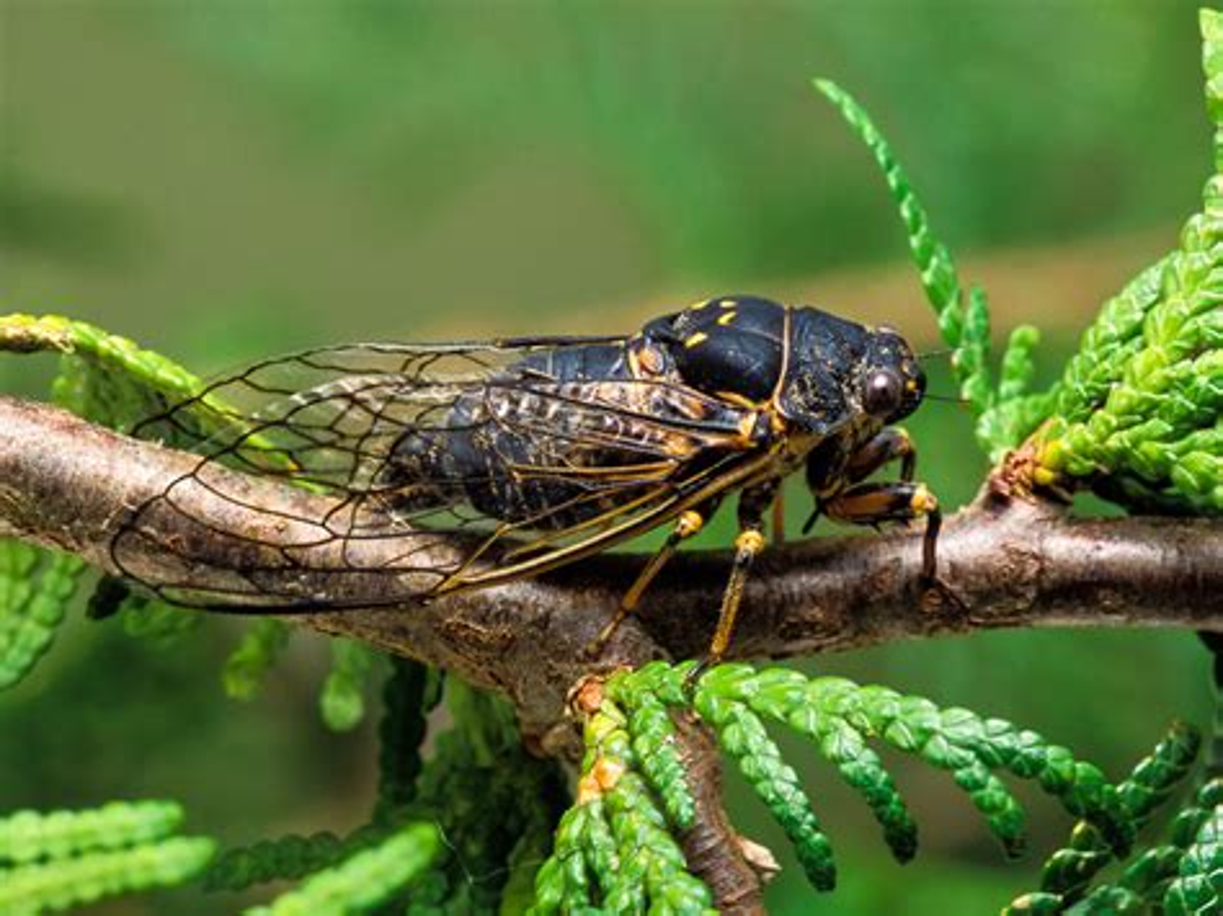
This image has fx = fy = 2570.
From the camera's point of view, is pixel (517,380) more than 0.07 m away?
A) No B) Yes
B
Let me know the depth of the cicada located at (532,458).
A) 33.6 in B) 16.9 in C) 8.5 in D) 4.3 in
D
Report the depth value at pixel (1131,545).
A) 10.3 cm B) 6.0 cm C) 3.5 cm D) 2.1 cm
A
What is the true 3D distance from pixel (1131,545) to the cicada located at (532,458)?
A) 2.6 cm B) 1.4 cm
A
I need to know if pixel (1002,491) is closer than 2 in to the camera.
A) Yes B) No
B
